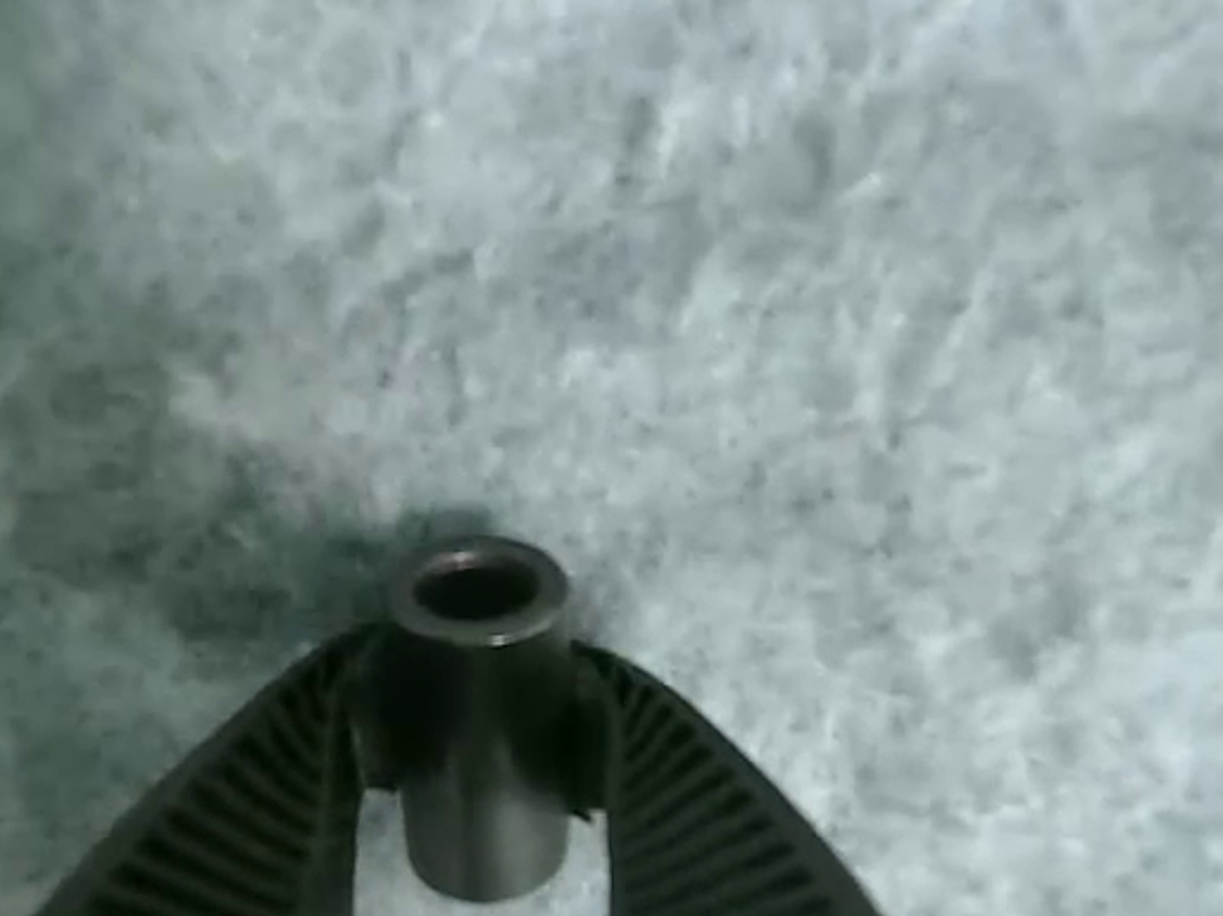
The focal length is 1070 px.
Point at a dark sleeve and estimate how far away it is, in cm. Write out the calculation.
Pixel: (477, 757)
Endpoints: (426, 558), (530, 889)
Apparent size = sqrt((530 - 426)^2 + (889 - 558)^2) = 347 px
True size: about 3.8 cm
Depth = focal length * true size / apparent size = 1070 * 3.8 / 347 = 11.7 cm
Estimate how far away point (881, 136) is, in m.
0.116
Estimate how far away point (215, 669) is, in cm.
12.9
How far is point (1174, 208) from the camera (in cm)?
11.3
